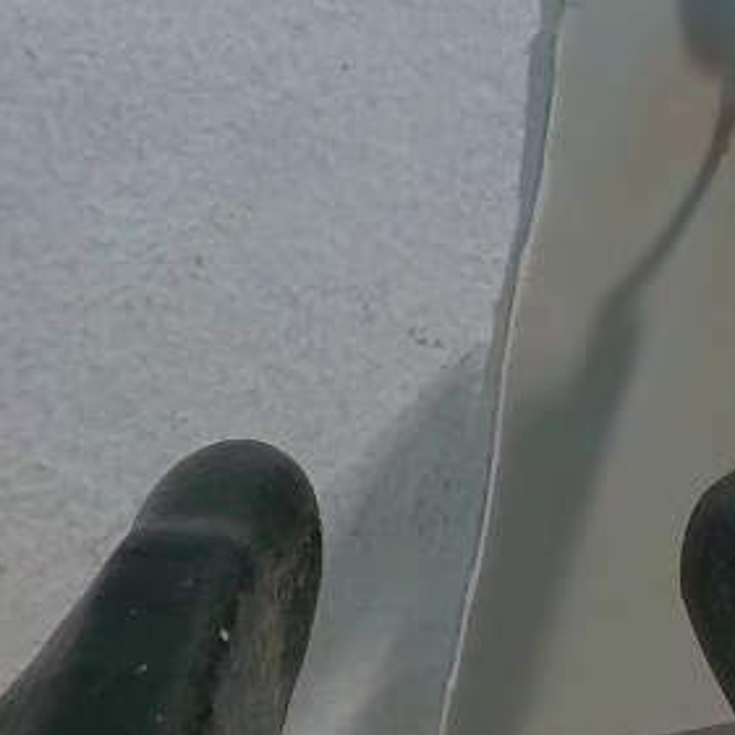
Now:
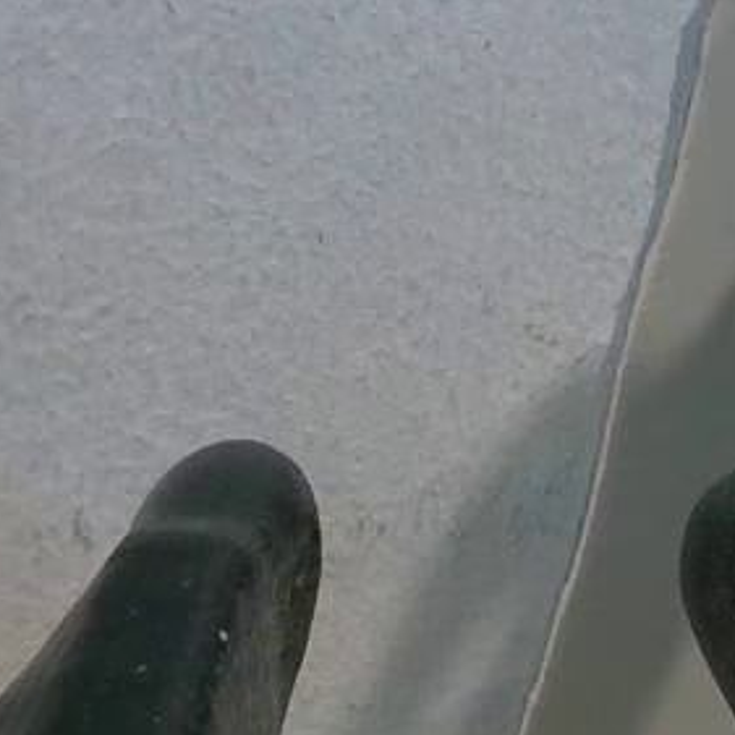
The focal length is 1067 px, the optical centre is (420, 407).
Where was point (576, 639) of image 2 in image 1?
[489, 625]
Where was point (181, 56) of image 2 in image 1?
[46, 99]
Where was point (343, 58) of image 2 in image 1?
[205, 91]
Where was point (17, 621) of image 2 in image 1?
out of view
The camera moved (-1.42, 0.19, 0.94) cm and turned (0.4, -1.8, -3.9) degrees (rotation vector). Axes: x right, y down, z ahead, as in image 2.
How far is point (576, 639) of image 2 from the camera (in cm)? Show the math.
Match in image 1: (489, 625)
Lens distortion: small
Without the rotation = (489, 625) rotated by (-0.4, 1.8, 3.9) degrees = (508, 639)
Shift in x = 508 − 576 = -68 px
Pixels from centre = 508 − 420 = 88 px
Depth = (focal length × move right − pixels from centre × move ahead) ÷ shift = (1067 × (-1.42) − 88 × 0.94) ÷ (-68) = (-1515.14 − 82.72) ÷ (-68) = -1597.86 ÷ (-68) = 23.5 cm
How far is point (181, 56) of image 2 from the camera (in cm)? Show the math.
Match in image 1: (46, 99)
Lens distortion: small
Without the rotation = (46, 99) rotated by (-0.4, 1.8, 3.9) degrees = (105, 87)
Shift in x = 105 − 181 = -76 px
Pixels from centre = 105 − 420 = -315 px
Depth = (focal length × move right − pixels from centre × move ahead) ÷ shift = (1067 × (-1.42) − (-315) × 0.94) ÷ (-76) = (-1515.14 − (-296.1)) ÷ (-76) = -1219.04 ÷ (-76) = 16.0 cm
